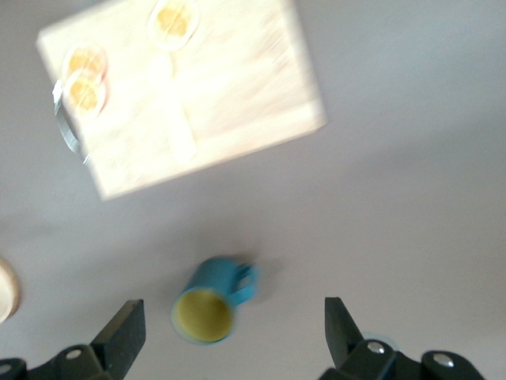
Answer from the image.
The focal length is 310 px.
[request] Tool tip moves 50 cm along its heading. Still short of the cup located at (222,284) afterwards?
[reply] No
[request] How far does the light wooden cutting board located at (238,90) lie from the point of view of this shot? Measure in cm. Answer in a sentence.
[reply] It's roughly 39.2 cm from the lens.
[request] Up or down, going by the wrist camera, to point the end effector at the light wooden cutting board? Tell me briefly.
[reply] In the picture, up.
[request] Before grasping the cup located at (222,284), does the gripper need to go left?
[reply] Yes
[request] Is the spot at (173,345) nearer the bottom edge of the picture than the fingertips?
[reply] Yes.
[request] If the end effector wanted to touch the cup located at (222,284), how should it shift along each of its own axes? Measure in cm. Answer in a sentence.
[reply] Move 2.8 cm to the left, 8.4 cm down and 21.6 cm forward.
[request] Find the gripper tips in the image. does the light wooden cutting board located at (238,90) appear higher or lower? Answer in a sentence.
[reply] In the image, the light wooden cutting board located at (238,90) appears higher than the gripper tips.
